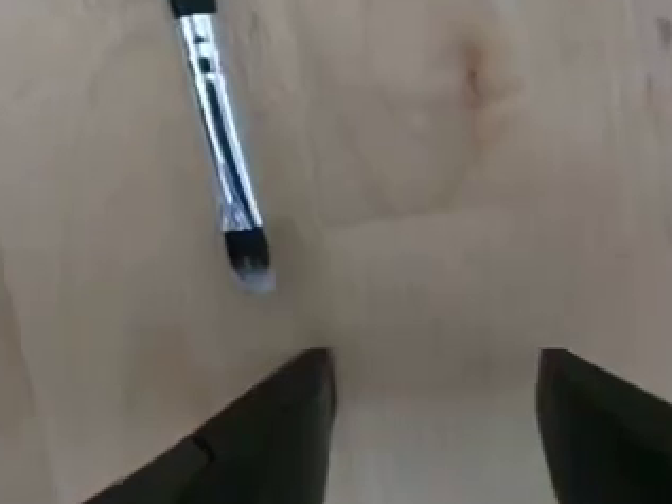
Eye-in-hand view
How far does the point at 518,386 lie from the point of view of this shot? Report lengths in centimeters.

Maybe 11.2cm.

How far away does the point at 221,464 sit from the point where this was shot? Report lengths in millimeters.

Its depth is about 67mm.

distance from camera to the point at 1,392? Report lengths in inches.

Maybe 4.1in.

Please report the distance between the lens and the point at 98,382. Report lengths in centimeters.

Somewhere near 10.5cm.

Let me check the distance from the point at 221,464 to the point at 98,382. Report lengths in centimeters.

Roughly 4.5cm.

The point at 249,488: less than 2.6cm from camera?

nope

